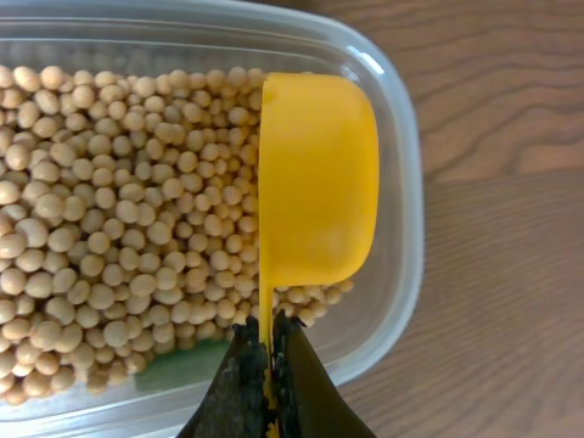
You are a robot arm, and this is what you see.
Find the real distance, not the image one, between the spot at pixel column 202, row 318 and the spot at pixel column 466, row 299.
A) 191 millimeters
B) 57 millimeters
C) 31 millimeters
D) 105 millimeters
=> A
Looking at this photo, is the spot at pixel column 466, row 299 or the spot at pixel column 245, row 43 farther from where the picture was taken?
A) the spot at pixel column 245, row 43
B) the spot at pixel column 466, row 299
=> B
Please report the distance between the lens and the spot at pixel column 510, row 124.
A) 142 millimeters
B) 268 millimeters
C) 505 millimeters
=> B
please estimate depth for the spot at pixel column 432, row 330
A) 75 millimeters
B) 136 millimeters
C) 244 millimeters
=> C
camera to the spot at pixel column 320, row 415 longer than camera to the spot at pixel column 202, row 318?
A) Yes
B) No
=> B
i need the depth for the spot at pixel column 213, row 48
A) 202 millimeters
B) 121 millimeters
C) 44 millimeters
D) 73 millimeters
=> B
